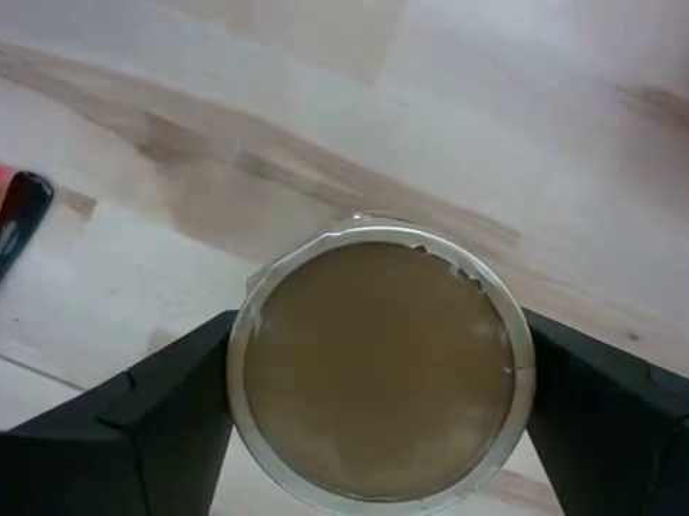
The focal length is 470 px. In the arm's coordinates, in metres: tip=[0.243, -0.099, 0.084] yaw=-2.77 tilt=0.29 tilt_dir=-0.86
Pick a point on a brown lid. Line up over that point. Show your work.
Brown lid: pixel (375, 376)
Where the gripper would land: (383, 335)
Gap right in the picture ≈ -0.002 m
Gap up in the picture ≈ -0.002 m
Picture right, in the arm's axes = (cos(yaw), sin(yaw)) = (cos(-2.77), sin(-2.77)) = (-0.932, -0.363)
Picture up, in the arm's axes = (-sin(yaw), cos(yaw)) = (0.363, -0.932)
Move = gap right · picture right + gap up · picture up = -0.002 · (-0.932, -0.363) + (-0.002) · (0.363, -0.932) = (0.001, 0.003) m
Target = tip + move = (0.243, -0.099) + (0.001, 0.003) = (0.244, -0.096) m
Distance to move = √(0.001² + 0.003²) = 0.003 m
Lined up to begin with (within 0.02 m)? 0.003 < 0.02, so yes
